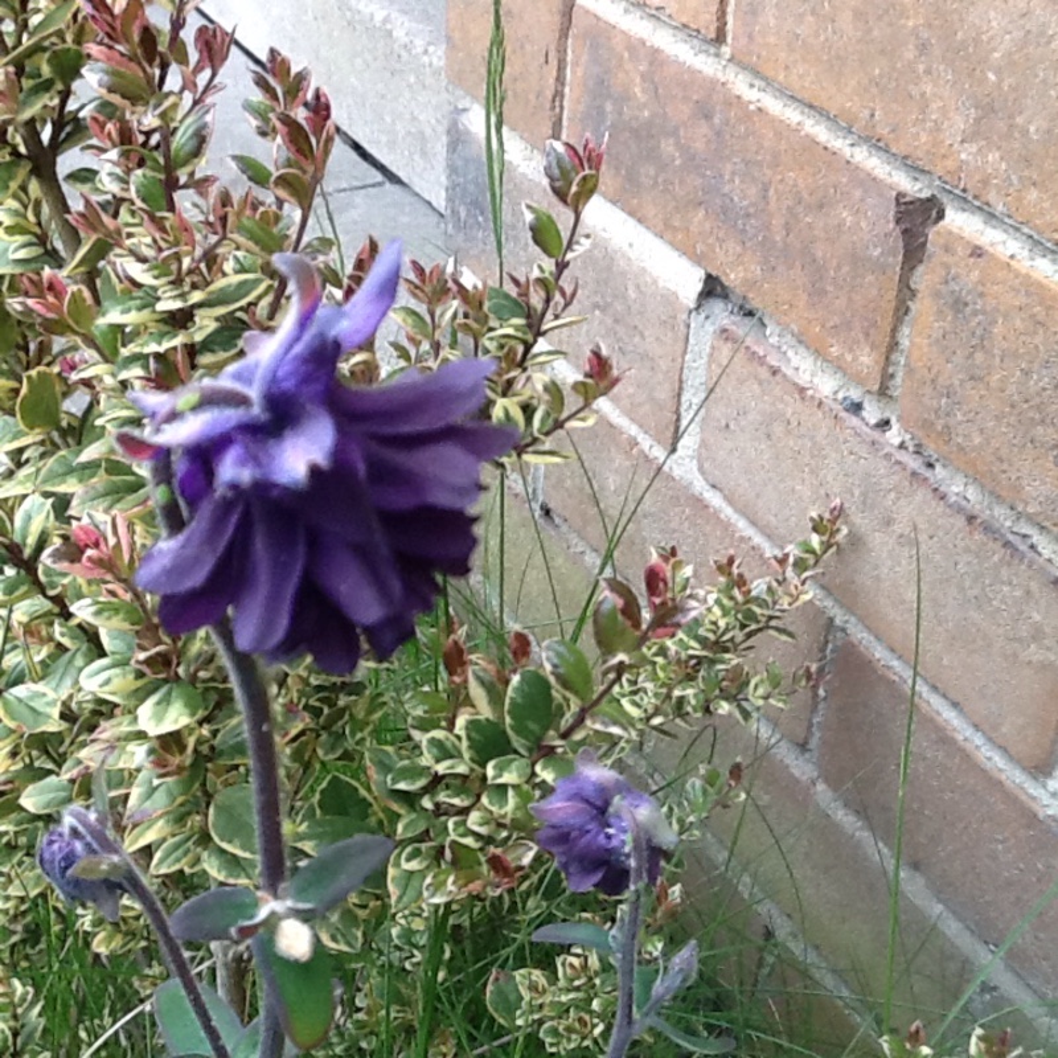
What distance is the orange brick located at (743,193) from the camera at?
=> 813 mm.
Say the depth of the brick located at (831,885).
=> 907 mm.
